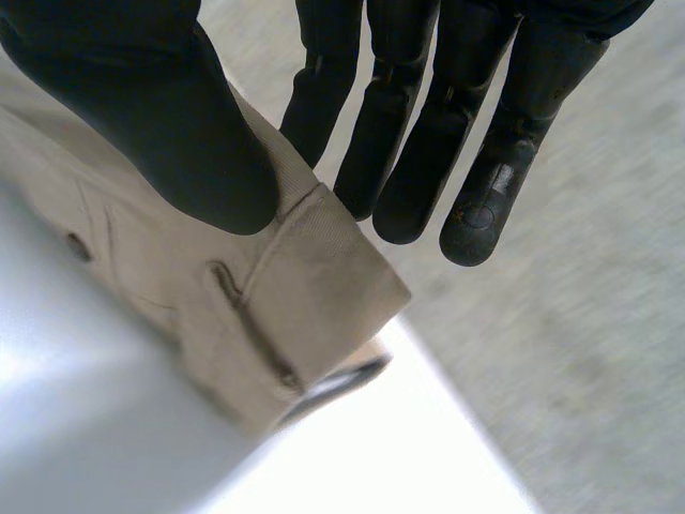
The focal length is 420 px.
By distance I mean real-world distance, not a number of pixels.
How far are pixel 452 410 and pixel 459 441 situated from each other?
0.149 feet

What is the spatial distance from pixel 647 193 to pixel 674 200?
0.027 metres

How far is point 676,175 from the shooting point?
1.521 feet

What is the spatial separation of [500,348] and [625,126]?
303 mm

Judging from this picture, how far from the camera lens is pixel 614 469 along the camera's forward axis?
49.2 centimetres

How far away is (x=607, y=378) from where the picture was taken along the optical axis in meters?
0.494

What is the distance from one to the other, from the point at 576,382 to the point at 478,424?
0.438ft

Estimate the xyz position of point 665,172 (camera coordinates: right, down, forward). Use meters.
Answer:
(0.366, -0.090, 0.468)

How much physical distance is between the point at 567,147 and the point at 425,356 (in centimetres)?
32.4

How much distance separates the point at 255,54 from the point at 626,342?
2.262 feet

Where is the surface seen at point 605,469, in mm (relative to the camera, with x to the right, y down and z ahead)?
(317, 257, 496)

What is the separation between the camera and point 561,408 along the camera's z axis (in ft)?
1.692

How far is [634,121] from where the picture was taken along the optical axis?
480 mm

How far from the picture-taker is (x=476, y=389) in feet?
1.832

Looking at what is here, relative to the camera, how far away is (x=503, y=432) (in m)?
0.544

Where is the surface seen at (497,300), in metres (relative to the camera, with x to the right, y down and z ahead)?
(0.206, 0.061, 0.547)

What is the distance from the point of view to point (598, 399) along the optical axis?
49.8cm

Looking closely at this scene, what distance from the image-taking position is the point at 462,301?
1.858 feet
